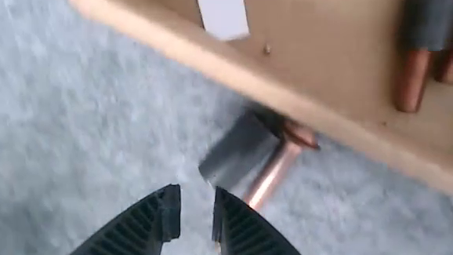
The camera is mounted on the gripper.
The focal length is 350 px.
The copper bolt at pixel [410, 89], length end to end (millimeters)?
Roughly 24 millimeters.

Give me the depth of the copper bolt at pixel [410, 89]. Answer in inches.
Roughly 5.4 inches.

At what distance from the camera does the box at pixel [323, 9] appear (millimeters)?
Roughly 140 millimeters.

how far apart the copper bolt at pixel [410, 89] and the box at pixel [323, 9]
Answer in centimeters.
Roughly 4.6 centimeters.

